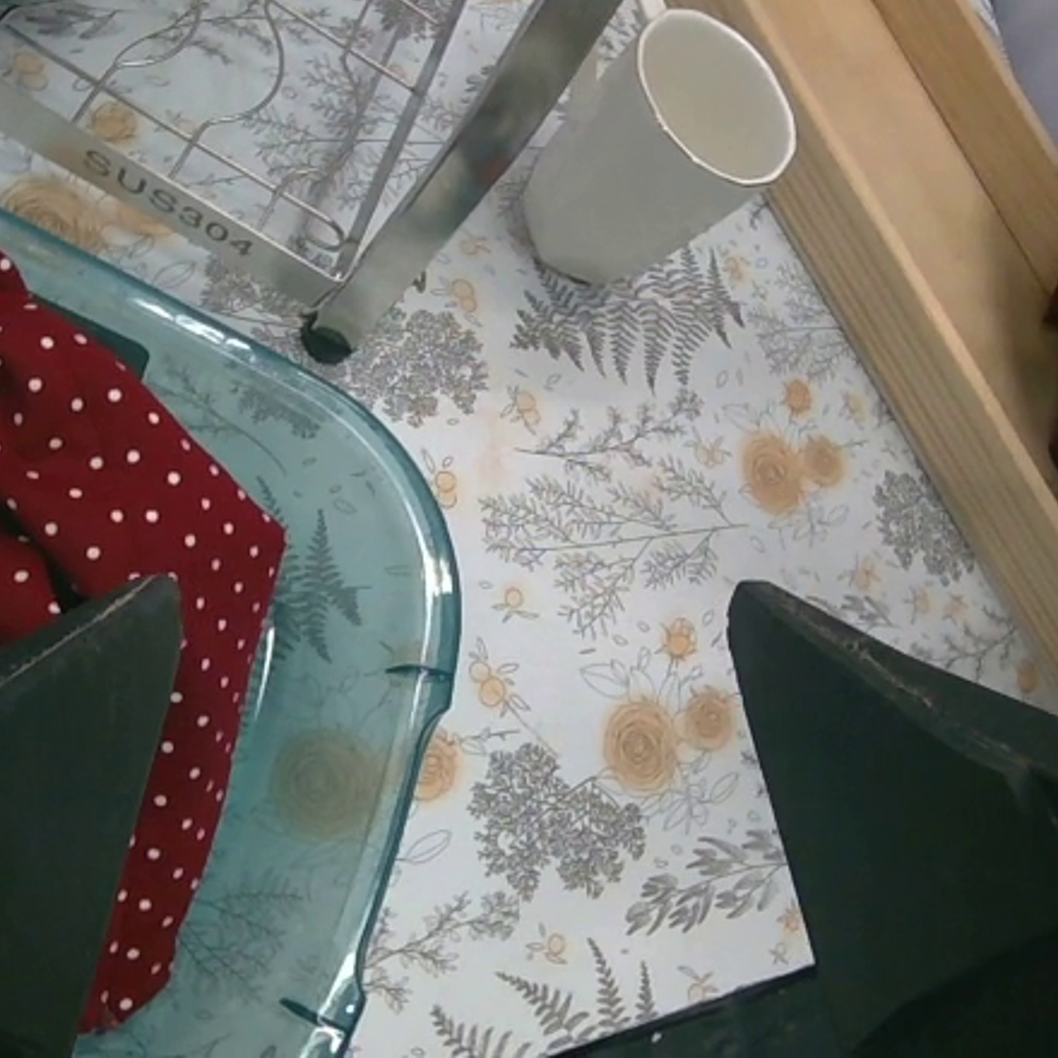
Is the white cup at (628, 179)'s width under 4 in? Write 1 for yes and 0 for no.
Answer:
1
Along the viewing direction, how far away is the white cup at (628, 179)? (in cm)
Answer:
Roughly 39.2 cm from the viewpoint.
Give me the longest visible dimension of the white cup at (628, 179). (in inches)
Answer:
It measures roughly 5.1 in.
